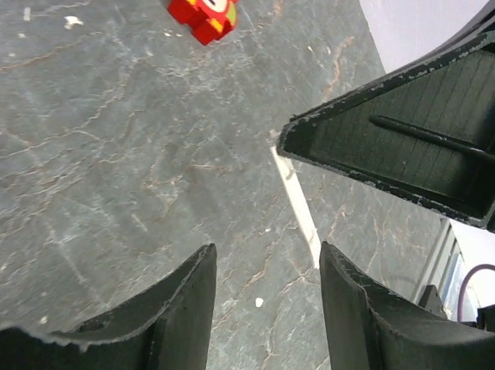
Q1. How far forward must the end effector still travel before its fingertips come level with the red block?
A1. about 18.5cm

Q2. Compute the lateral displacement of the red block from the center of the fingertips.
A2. 4.3cm left

